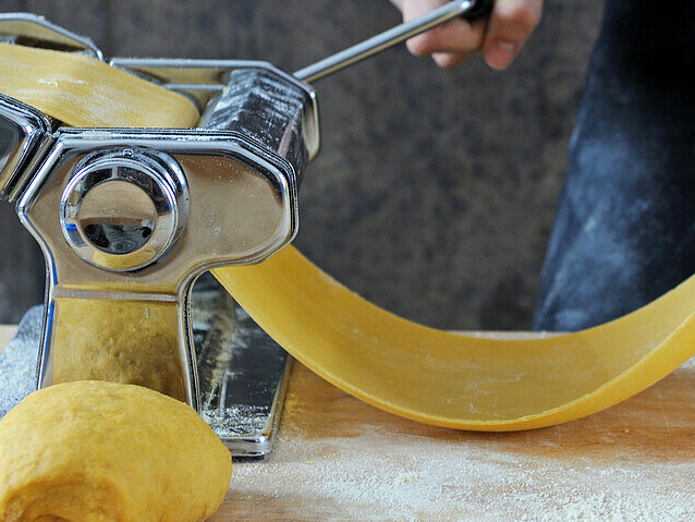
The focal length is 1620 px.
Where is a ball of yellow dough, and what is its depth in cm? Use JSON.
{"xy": [100, 468], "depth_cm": 64.5}
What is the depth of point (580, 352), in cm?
85.3
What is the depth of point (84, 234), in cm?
70.4
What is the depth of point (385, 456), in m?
0.757
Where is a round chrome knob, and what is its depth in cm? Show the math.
Position in the image: (124, 207)
Edge pixels: (66, 239), (183, 175)
Apparent span = sqrt((183 - 66)^2 + (239 - 175)^2) = 133 px
Actual span ≈ 5.7 cm
Distance from the camera = focal length * actual span / apparent span = 1620 * 5.7 / 133 = 69.4 cm
